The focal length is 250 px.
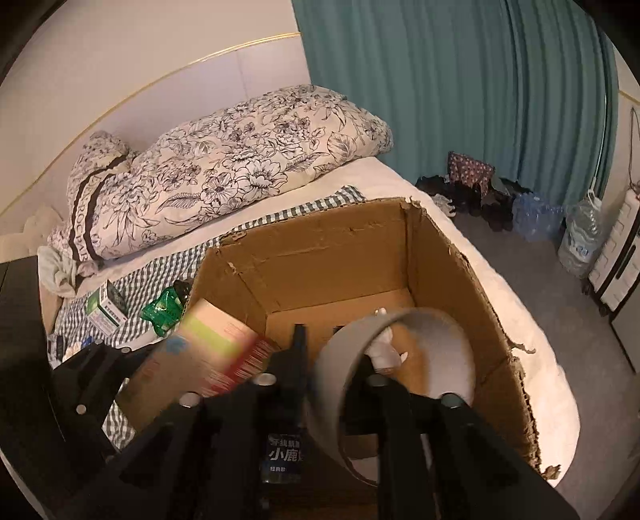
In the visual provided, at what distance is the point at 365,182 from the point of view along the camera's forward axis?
0.593 m

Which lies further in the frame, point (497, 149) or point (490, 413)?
point (497, 149)

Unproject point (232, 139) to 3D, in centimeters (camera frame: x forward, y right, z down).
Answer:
(70.3, -29.0, -43.0)

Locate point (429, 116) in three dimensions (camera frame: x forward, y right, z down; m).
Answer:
(1.267, 0.712, -0.986)

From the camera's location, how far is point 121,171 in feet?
2.185

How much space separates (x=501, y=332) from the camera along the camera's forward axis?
0.370 feet

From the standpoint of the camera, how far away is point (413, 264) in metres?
0.269

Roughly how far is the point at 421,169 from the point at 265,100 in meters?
1.238

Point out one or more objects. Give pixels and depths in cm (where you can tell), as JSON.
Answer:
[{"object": "medicine box", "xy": [200, 348]}, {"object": "grey cardboard ring", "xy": [448, 340]}, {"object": "carton", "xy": [328, 256], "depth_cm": 28.3}]

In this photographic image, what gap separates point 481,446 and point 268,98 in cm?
97.9

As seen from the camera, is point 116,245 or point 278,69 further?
point 278,69

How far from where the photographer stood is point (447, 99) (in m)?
1.180

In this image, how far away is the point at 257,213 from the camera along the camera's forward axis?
0.603 meters

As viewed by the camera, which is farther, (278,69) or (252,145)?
(278,69)

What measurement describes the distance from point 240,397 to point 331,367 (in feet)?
0.120

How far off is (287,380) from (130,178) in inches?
33.22

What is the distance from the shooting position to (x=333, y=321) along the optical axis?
0.322 metres

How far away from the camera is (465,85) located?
1096 mm
